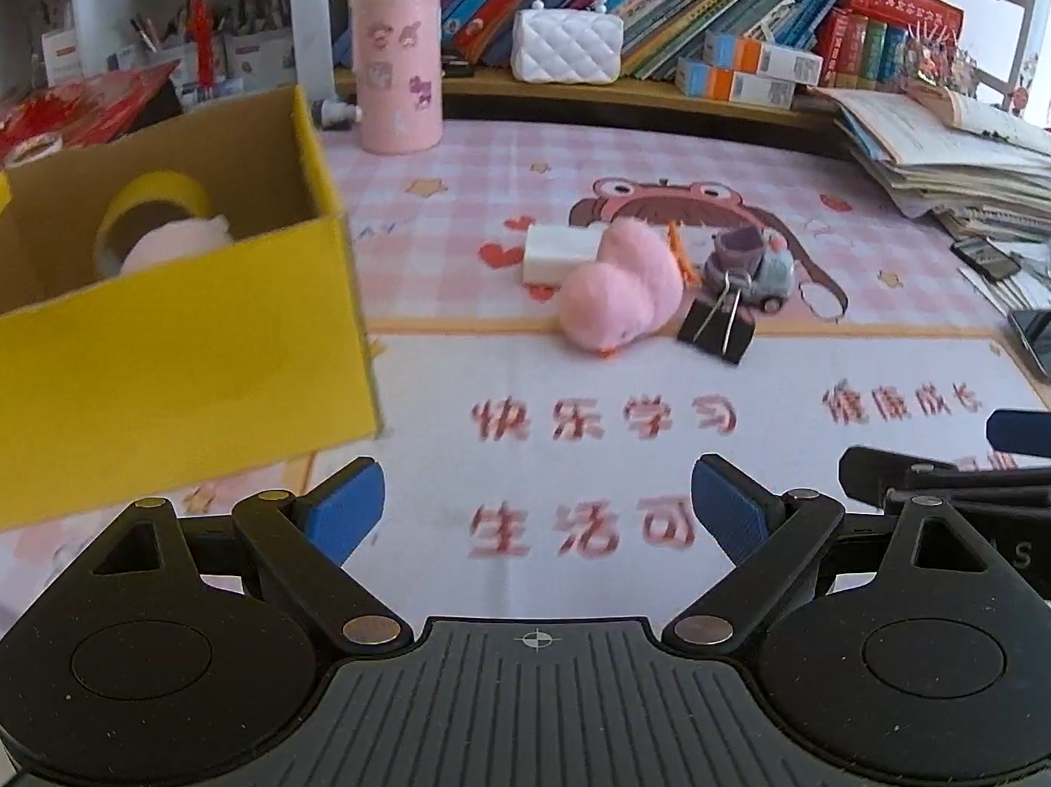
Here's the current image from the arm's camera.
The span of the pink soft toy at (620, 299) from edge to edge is 3.0 inches.
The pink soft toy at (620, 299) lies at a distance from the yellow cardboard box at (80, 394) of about 10.2 inches.
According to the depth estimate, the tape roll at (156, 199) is 11.1 inches from the camera.
